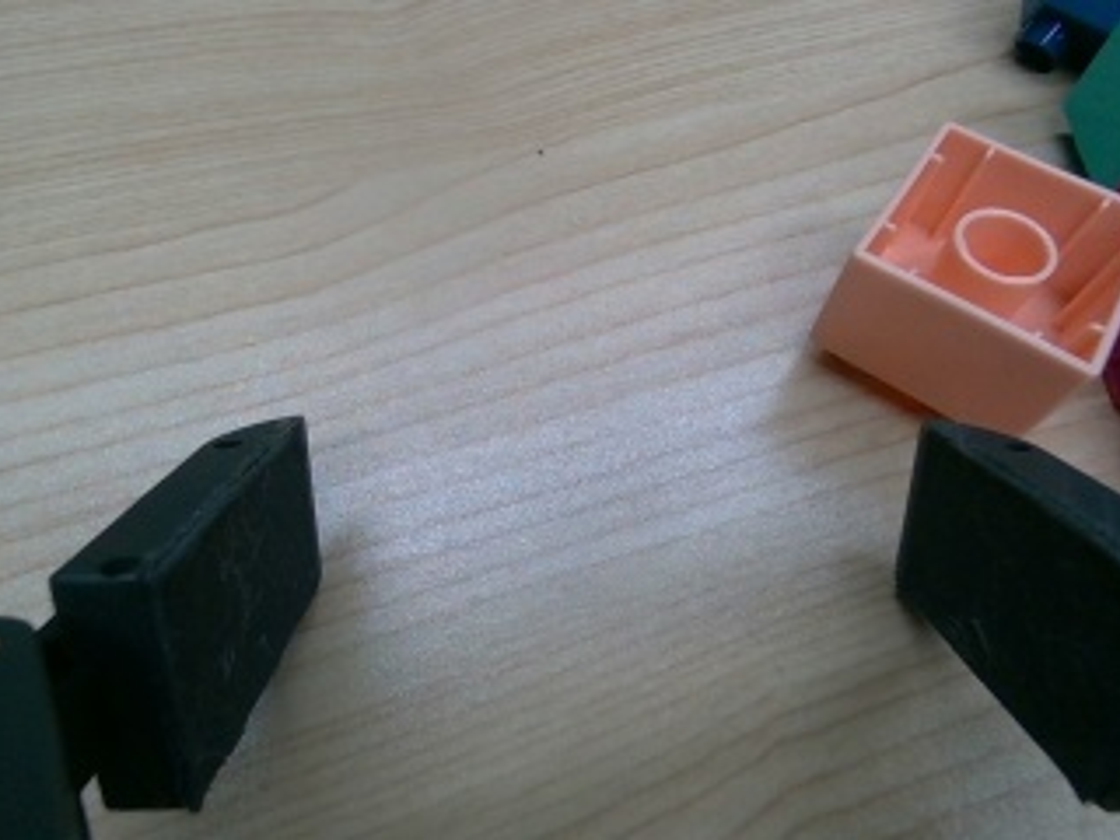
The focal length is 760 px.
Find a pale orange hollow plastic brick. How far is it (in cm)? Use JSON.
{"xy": [974, 306], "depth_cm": 9.3}
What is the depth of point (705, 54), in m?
0.154
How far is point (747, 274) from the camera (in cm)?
12.7
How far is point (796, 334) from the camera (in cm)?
12.1
